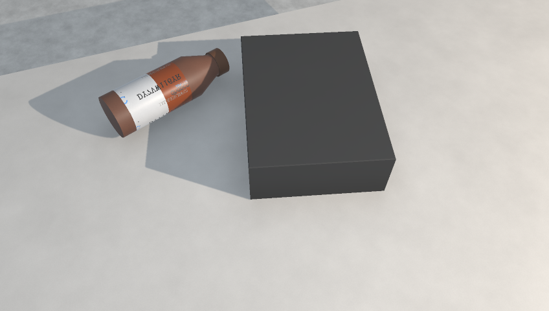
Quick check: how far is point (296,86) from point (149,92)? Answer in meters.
0.151 metres
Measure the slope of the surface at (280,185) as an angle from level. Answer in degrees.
90°
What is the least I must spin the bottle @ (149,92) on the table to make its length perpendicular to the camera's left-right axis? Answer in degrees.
50°
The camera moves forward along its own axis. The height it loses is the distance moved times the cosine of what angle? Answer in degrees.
37°
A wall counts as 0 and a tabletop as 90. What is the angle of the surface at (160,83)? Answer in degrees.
63°
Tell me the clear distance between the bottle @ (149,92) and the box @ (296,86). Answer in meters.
0.015 metres
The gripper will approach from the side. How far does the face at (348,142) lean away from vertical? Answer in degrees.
90°
